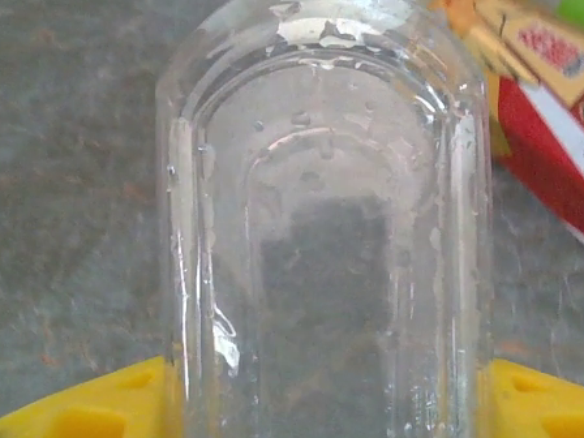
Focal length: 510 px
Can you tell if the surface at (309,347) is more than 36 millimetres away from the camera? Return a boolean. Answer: True
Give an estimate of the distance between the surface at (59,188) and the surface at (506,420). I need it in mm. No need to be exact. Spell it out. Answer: Three hundred nineteen millimetres
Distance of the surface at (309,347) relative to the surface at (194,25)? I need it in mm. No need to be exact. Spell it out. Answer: Three hundred thirty-seven millimetres
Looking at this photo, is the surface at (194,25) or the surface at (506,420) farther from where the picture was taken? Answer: The surface at (194,25)
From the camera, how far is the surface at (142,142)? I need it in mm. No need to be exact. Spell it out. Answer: Three hundred thirty-one millimetres
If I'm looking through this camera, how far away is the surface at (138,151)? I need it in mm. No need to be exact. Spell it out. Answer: Three hundred twenty-eight millimetres
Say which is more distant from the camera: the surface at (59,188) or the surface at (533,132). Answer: The surface at (59,188)
